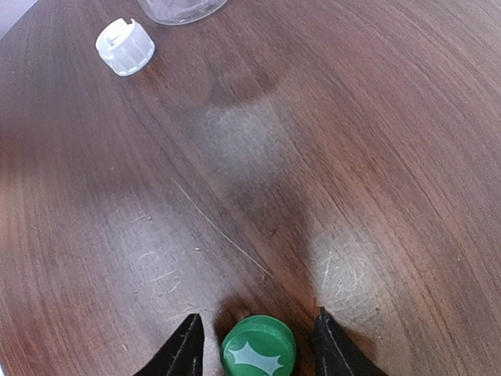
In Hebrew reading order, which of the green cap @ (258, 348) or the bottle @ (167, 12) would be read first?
The green cap

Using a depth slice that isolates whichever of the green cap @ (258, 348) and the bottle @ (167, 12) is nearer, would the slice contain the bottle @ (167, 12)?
No

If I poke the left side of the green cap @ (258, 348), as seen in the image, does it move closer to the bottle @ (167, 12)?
No

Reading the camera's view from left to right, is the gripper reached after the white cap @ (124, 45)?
Yes

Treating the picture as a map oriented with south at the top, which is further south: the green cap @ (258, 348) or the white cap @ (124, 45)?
The white cap

